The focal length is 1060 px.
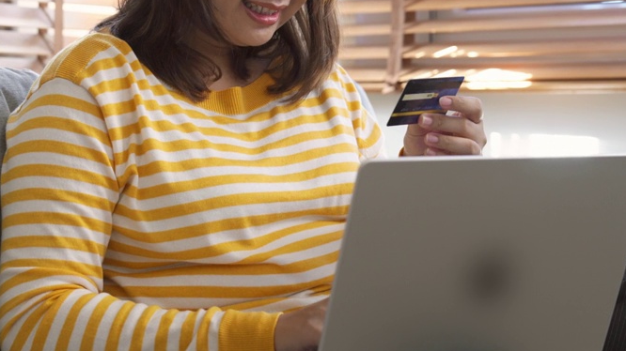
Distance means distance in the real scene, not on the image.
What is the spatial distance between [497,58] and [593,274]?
1.43 m

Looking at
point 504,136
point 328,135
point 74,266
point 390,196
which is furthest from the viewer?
point 504,136

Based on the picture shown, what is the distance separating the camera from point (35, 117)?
1.09 meters

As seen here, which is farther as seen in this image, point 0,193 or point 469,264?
point 0,193

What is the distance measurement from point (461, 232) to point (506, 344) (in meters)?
0.17

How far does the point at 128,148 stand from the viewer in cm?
112

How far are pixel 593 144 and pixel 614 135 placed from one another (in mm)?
48

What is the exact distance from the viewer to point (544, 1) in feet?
7.60

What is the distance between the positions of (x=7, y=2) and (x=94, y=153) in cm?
130

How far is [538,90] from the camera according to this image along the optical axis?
7.54 feet

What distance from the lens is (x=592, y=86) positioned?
2.23 meters

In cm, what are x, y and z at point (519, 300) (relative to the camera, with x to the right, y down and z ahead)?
(18, 11, 95)

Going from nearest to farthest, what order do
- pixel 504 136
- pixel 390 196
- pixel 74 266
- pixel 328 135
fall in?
pixel 390 196 < pixel 74 266 < pixel 328 135 < pixel 504 136

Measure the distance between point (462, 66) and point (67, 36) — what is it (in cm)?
91

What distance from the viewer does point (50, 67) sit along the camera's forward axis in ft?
3.77

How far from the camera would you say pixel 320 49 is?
140 cm

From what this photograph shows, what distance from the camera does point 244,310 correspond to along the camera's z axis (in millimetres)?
1136

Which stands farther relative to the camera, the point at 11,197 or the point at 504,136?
the point at 504,136

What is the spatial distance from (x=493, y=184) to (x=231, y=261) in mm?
371

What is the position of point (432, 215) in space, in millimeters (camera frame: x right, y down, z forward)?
(95, 31, 837)

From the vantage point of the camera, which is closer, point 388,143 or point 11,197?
point 11,197

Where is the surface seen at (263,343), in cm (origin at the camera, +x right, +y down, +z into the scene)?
(-5, 16, 99)

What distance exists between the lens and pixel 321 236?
48.5 inches
